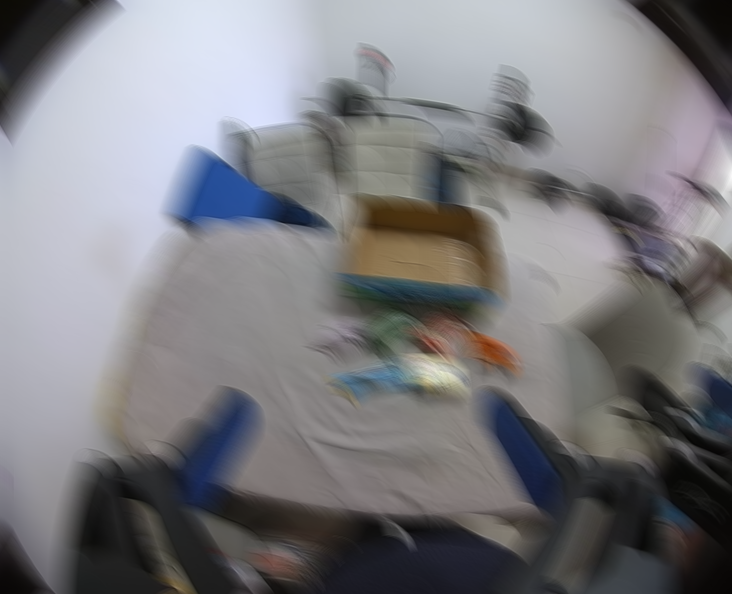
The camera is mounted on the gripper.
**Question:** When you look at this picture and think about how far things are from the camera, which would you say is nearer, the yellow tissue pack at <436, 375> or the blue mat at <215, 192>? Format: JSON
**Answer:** {"value": "yellow tissue pack"}

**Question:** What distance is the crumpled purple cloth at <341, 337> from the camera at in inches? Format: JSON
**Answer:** {"value_in": 23.4}

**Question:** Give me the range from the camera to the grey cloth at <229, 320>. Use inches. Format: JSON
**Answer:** {"value_in": 25.5}

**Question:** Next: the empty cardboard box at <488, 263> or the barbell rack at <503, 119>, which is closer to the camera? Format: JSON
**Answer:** {"value": "empty cardboard box"}

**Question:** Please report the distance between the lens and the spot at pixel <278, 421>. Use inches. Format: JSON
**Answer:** {"value_in": 20.8}

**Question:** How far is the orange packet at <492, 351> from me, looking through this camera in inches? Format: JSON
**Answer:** {"value_in": 22.8}

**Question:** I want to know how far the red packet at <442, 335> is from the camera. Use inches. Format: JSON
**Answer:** {"value_in": 23.9}

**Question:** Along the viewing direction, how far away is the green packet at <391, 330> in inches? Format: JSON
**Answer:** {"value_in": 23.5}

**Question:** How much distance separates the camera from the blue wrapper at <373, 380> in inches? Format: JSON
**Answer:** {"value_in": 22.3}

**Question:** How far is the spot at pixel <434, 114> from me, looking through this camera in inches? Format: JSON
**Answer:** {"value_in": 71.5}

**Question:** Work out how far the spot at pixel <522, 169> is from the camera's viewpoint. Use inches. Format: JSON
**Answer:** {"value_in": 84.3}

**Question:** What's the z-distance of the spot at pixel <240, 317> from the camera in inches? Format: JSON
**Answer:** {"value_in": 25.7}

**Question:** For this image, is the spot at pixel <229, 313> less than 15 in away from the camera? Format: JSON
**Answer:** {"value": false}

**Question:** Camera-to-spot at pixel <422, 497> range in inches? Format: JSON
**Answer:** {"value_in": 17.6}

